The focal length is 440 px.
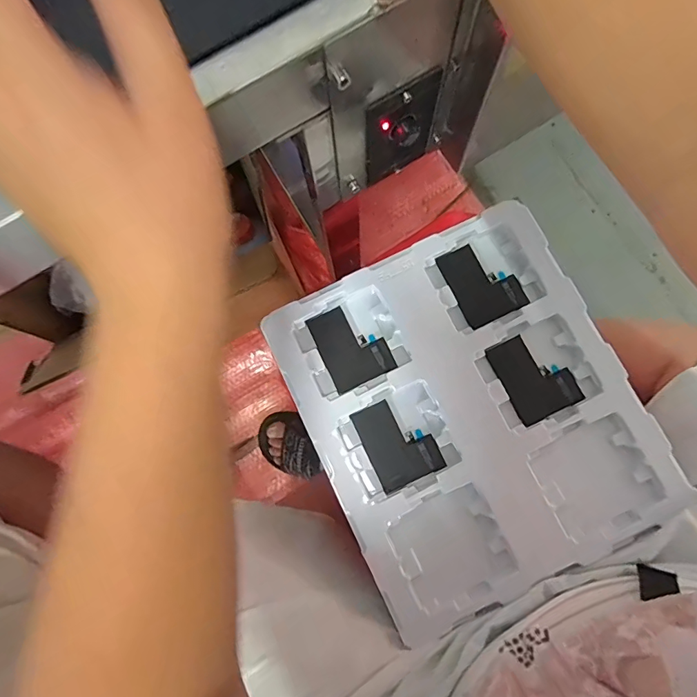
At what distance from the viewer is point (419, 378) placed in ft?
1.342

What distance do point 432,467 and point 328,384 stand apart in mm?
121

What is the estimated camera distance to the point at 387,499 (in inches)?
15.53

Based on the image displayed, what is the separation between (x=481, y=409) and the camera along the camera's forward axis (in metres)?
0.400

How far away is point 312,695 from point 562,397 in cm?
31.6

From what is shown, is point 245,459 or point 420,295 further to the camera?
point 245,459

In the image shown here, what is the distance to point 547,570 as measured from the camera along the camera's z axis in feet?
1.217

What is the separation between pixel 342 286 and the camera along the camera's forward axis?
0.423 metres

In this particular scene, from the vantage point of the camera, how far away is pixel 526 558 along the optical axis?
0.375m

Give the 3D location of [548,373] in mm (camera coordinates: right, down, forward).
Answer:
(185, 23, 409)

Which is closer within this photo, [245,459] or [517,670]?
[517,670]

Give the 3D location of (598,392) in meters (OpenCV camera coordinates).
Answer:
(0.224, 0.039, 0.397)

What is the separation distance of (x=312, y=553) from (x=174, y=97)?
1.312 feet

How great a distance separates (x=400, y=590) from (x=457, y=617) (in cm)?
5.1

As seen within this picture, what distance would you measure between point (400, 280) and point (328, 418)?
0.146m

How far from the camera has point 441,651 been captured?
1.184 ft

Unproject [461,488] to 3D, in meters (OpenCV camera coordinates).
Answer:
(0.101, 0.125, 0.394)

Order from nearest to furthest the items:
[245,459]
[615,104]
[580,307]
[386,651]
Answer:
[615,104] < [386,651] < [580,307] < [245,459]

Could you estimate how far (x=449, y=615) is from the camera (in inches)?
14.69

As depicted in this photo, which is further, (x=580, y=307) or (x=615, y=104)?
(x=580, y=307)

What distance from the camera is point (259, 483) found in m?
0.916

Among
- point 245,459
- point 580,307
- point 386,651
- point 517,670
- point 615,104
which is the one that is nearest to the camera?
point 615,104

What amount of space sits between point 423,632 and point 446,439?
0.160m
